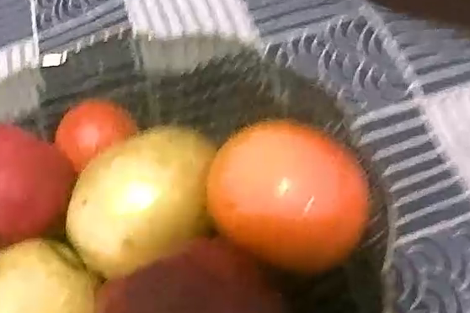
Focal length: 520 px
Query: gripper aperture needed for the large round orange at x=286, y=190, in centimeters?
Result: 6.4
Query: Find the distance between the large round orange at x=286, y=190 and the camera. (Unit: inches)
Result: 7.3
